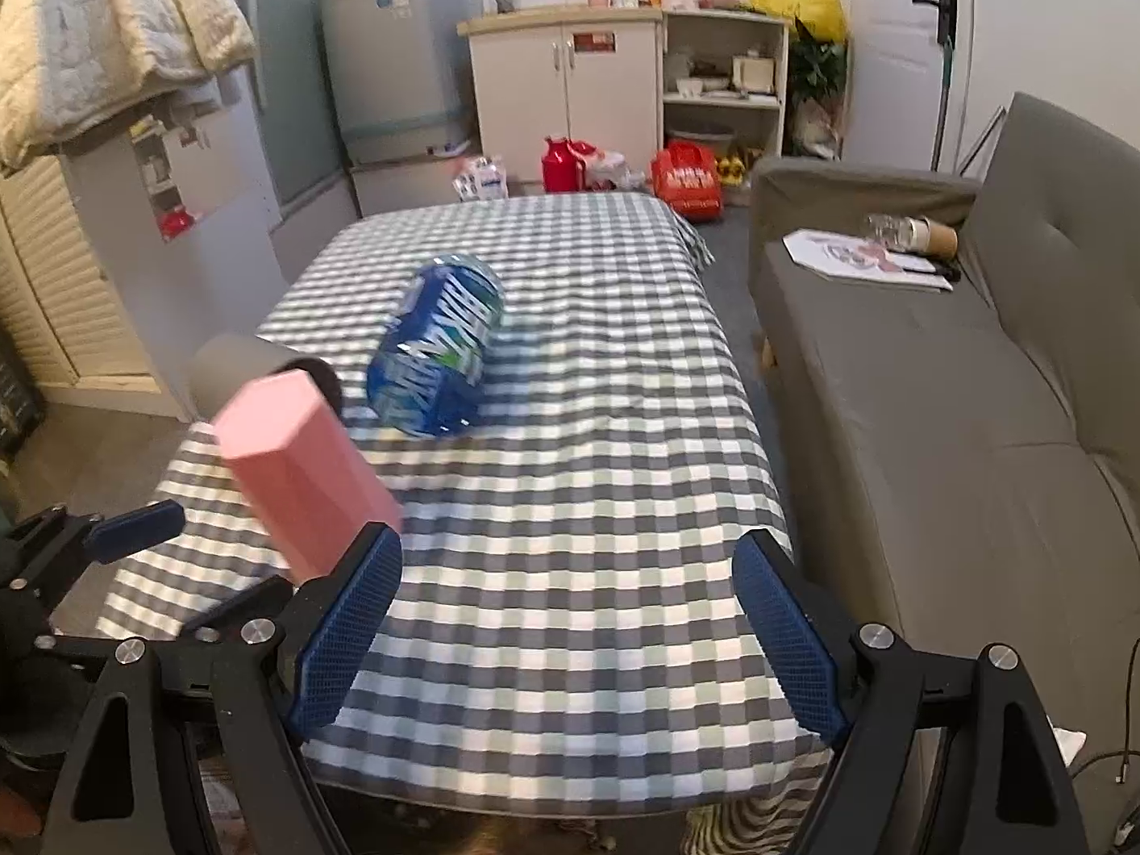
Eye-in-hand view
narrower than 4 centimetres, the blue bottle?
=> no
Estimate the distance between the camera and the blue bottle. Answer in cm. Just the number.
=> 24.5
